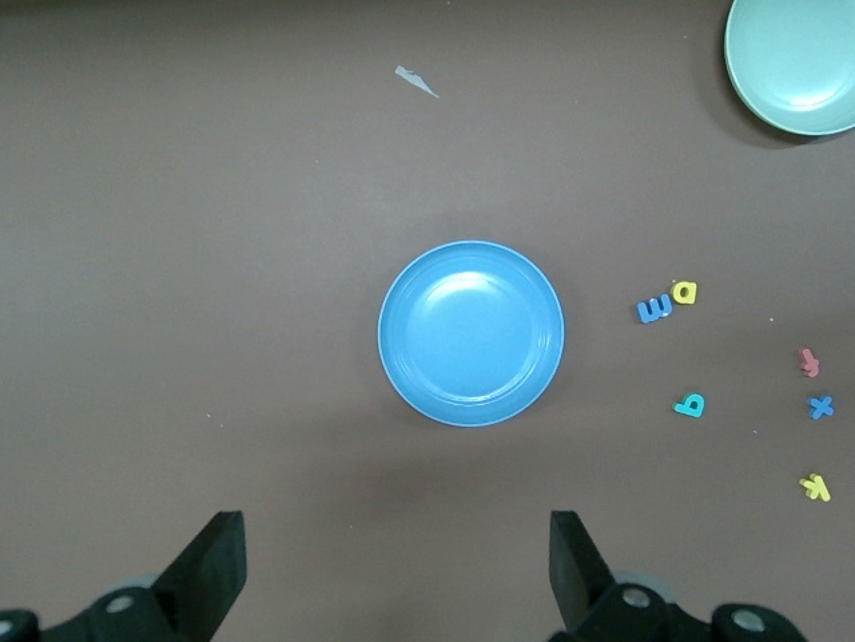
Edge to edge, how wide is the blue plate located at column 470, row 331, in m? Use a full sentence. Measured across, the blue plate located at column 470, row 331 comes to 0.196 meters.
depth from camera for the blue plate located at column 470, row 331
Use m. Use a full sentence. The depth at the blue plate located at column 470, row 331 is 0.564 meters.
